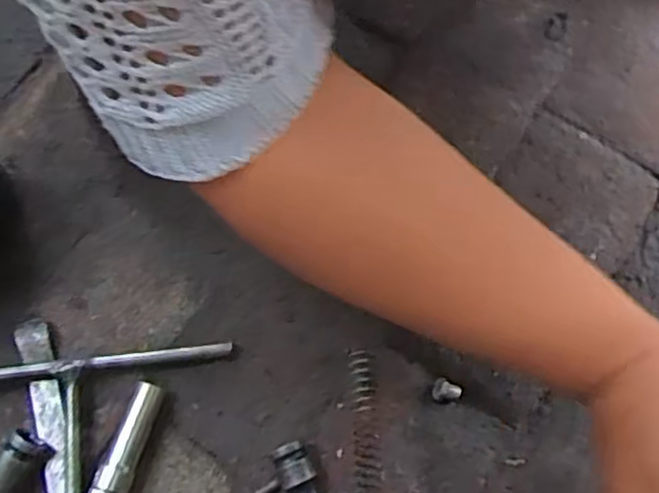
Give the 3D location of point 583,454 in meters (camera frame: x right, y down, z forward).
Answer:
(0.154, 0.126, 0.431)

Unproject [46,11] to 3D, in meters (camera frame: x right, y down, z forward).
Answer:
(-0.091, -0.075, 0.228)

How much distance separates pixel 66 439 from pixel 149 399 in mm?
54

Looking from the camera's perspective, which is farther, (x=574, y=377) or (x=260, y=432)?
(x=260, y=432)

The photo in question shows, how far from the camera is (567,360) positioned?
298 millimetres

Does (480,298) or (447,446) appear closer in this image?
(480,298)

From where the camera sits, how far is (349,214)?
0.30 metres

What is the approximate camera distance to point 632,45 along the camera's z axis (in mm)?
526

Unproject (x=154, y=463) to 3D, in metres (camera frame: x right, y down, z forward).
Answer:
(-0.106, 0.131, 0.422)

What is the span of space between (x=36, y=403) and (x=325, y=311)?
187 millimetres

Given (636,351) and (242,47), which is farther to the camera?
(636,351)

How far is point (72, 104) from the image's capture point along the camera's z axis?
0.49 metres

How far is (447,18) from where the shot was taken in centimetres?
53.2

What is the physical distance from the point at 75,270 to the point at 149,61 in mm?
264

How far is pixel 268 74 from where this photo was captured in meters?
0.25

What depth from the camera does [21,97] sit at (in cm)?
49.9

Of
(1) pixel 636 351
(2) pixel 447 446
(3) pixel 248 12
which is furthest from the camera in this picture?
(2) pixel 447 446

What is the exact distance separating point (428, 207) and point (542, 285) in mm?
58

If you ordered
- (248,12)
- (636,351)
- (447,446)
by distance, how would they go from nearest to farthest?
1. (248,12)
2. (636,351)
3. (447,446)

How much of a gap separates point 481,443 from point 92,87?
31.3 cm

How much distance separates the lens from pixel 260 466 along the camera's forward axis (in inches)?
16.91

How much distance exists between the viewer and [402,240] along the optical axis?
11.98 inches

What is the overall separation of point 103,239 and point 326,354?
165 mm
